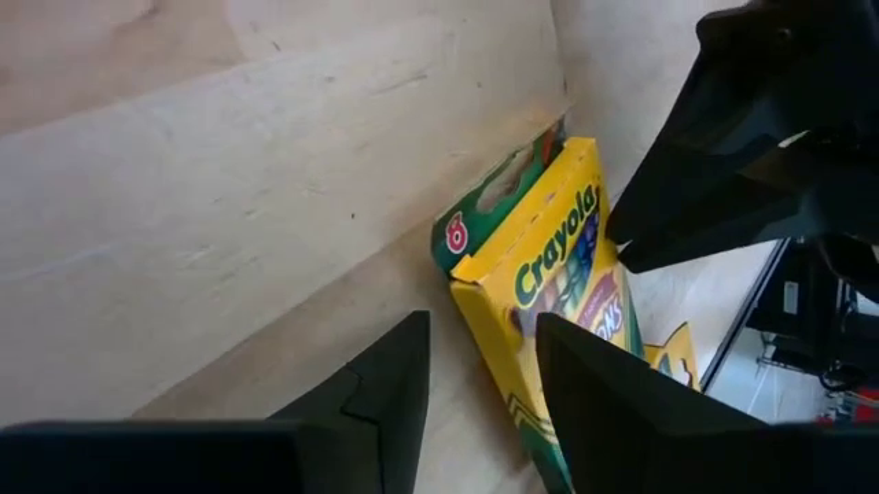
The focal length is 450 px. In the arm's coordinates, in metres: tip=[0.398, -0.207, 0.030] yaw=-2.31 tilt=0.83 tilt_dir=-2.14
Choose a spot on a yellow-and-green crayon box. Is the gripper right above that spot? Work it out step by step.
Yellow-and-green crayon box: at (544, 268)
Spot straight below the gripper: (484, 328)
Error right in the image ≈ 0.022 m
Error up in the image ≈ 0.011 m
Image right, in the arm's axes = (cos(yaw), sin(yaw)) = (cos(-2.31), sin(-2.31)) = (-0.674, -0.739)
Image up, in the arm's axes = (-sin(yaw), cos(yaw)) = (0.739, -0.674)
Move = error right × image right + error up × image up = 0.022 × (-0.674, -0.739) + 0.011 × (0.739, -0.674) = (-0.007, -0.024) m
New position = tip + move = (0.398, -0.207) + (-0.007, -0.024) = (0.391, -0.231) m
Length of the move = √((-0.007)² + (-0.024)²) = 0.025 m
Lined up (within 0.02 m)? 0.025 ≥ 0.02, so no
